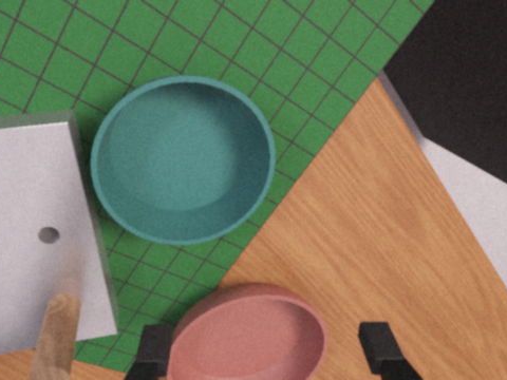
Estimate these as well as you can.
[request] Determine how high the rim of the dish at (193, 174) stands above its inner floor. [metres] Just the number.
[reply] 0.026
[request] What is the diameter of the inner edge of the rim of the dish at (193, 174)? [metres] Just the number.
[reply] 0.091
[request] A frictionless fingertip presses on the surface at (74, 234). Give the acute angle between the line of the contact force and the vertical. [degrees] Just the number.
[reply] 0
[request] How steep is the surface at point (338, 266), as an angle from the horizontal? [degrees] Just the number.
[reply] 0
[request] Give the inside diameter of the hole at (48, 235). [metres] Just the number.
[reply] 0.012
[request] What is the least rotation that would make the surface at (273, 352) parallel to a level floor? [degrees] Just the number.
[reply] 0
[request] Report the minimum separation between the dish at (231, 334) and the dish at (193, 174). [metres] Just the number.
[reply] 0.056
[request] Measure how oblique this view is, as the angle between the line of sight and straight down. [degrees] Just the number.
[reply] 32
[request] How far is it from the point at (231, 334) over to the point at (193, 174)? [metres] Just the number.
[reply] 0.143
